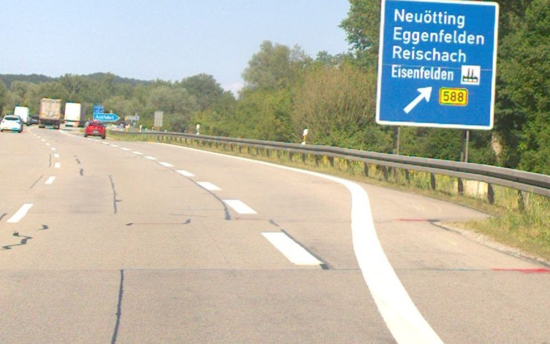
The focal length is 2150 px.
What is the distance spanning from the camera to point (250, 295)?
60.5 feet

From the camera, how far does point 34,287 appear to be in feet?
62.7

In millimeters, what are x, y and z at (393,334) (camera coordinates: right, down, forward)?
(839, 1140, 15281)

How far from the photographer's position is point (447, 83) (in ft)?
210

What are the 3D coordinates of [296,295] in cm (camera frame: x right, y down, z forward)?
(18, 106, 1857)

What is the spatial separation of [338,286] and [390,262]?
352 cm

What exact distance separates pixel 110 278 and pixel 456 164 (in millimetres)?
25513

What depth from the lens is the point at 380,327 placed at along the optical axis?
15.7 metres

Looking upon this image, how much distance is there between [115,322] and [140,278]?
4.05 m

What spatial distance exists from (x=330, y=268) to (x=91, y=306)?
15.9 ft

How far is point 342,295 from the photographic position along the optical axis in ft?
60.7

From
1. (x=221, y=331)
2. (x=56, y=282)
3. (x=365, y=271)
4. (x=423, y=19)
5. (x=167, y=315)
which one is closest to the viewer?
(x=221, y=331)

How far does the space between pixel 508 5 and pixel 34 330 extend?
163ft

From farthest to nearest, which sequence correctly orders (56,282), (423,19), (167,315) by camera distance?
(423,19) > (56,282) > (167,315)

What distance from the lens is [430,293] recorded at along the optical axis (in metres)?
19.0

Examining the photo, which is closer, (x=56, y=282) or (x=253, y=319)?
(x=253, y=319)

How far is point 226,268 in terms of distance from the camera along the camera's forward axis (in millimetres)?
21920

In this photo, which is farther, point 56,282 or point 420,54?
point 420,54

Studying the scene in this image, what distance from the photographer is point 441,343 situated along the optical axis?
1473cm

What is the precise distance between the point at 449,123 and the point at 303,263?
41.7 metres

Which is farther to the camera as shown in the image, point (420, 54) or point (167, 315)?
point (420, 54)

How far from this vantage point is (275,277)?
20.3 m

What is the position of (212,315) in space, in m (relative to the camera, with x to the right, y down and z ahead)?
(-0.48, 1.10, 16.62)
